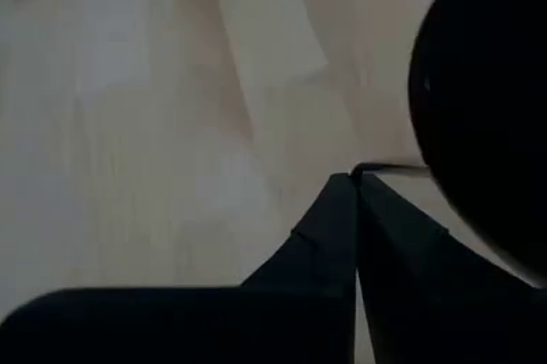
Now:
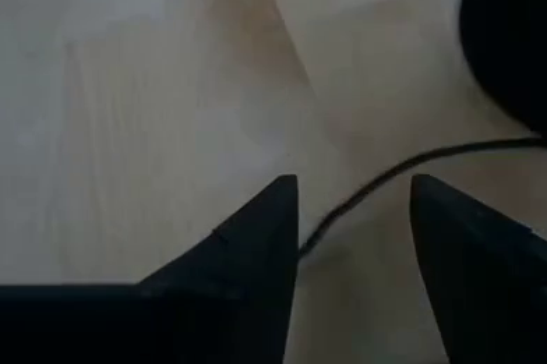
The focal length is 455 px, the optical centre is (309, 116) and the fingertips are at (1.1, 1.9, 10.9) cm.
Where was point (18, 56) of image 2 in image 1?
[39, 110]
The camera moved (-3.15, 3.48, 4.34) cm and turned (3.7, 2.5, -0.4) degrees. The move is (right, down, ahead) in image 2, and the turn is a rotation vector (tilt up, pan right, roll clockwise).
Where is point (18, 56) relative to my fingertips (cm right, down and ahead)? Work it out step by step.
Match in image 1: (39, 110)
Lens distortion: small
Corrected for the turn = (39, 110) rotated by (-3.7, -2.5, 0.4) degrees = (11, 138)
Disparity in y = 138 − 56 = 82 px
Pixels from centre = 138 − 116 = 22 px
Depth = (focal length × move down − pixels from centre × move ahead) / disparity = (455 × 3.48 − 22 × 4.34) / 82 = (1583.4 − 95.48) / 82 = 1487.92 / 82 = 18.1 cm
Right of the camera = (x − centre x) × depth / focal length = (18 − 309) × 18.1 / 455 = -11.6 cm
Down from the camera = (y − centre y) × depth / focal length = (56 − 116) × 18.1 / 455 = -2.4 cm
From the fingertips = (right, down, depth) − fingertips = (-11.6, -2.4, 18.1) − (1.1, 1.9, 10.9) = (-12.7, -4.3, 7.2) cm
Is that point where the fingertips would close? no
